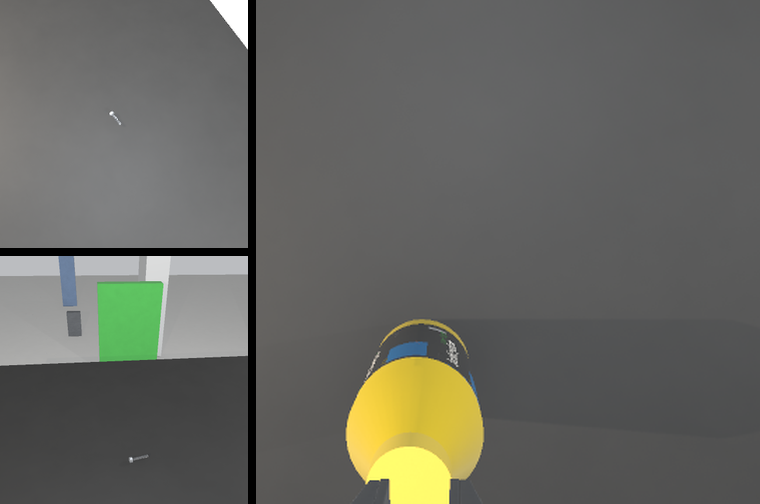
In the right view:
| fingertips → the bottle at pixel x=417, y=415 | 0.090 metres |
